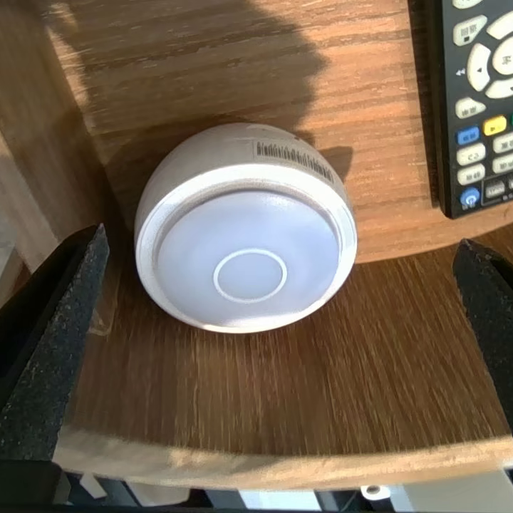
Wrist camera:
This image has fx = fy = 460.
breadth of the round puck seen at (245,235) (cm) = 8
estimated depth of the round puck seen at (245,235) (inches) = 6
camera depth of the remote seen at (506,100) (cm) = 17
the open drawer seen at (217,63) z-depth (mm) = 174
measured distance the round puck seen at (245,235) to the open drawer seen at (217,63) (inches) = 3
